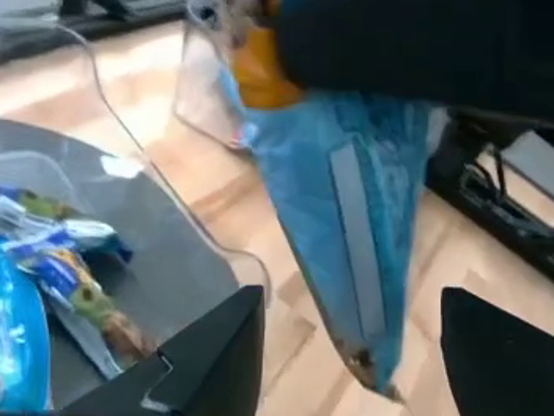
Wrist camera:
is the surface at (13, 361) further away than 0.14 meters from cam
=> Yes
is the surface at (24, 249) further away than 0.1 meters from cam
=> Yes
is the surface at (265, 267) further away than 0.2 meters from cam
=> Yes
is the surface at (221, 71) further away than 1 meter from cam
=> No
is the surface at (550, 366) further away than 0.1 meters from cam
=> No
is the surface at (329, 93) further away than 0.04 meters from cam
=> Yes
